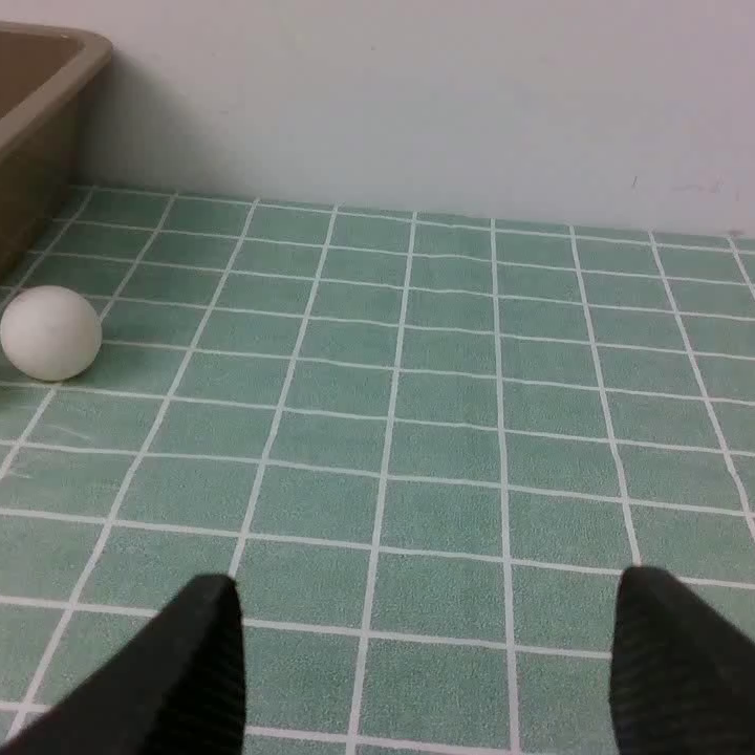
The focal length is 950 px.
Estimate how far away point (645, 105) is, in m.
0.552
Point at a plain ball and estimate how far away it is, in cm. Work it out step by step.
Pixel: (50, 321)
Edges: (50, 285), (50, 381)
Apparent size = 381 - 285 = 96 px
Real size ≈ 4.0 cm
Depth = focal length · real size / apparent size = 950 · 4.0 / 96 = 39.6 cm
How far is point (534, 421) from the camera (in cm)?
42.1
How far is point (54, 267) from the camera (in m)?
0.499
